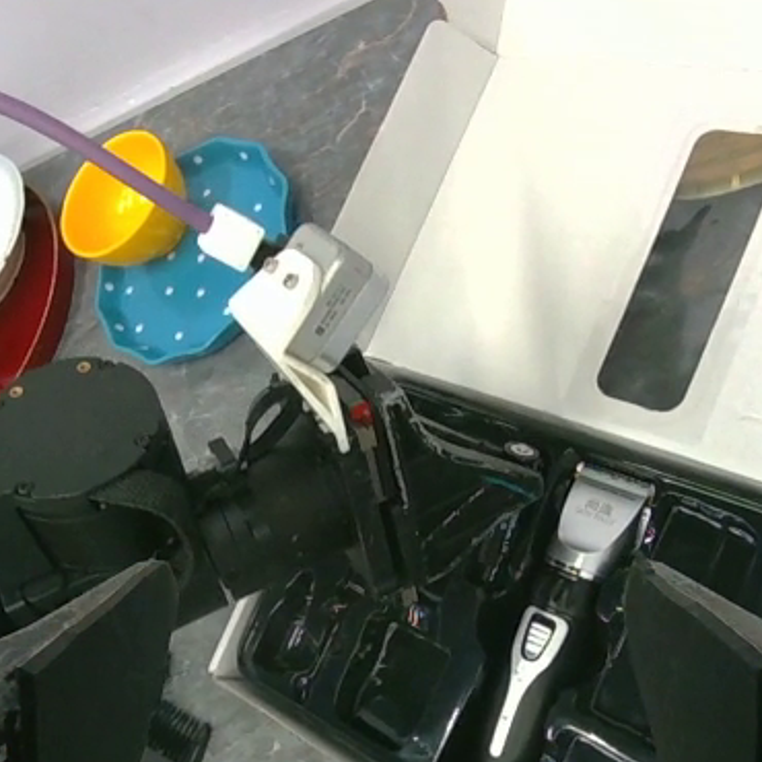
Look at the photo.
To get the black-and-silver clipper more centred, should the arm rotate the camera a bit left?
no

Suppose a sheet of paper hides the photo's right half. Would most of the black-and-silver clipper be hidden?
yes

